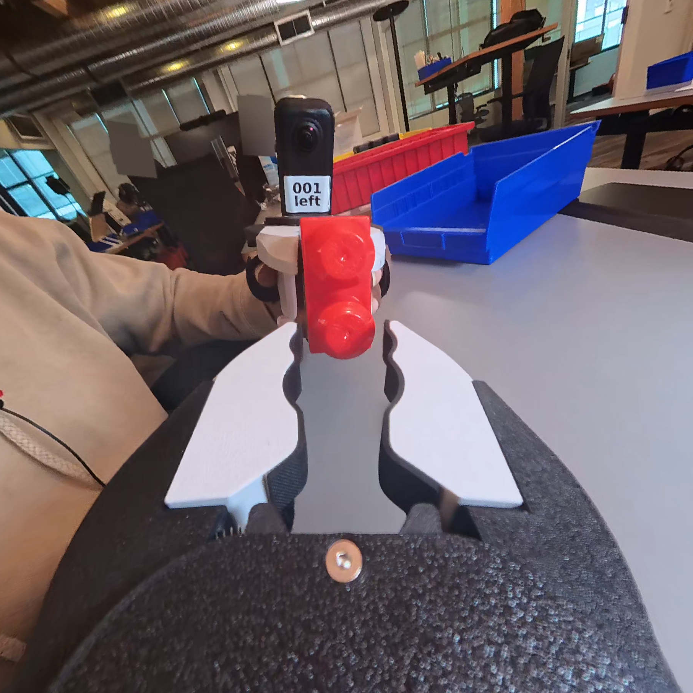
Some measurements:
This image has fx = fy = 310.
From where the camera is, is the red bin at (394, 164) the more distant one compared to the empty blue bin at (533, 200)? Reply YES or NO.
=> YES
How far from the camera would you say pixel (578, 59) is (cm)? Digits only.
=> 444.3
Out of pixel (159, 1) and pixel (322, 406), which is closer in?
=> pixel (322, 406)
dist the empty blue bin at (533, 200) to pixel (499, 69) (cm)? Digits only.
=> 625.8
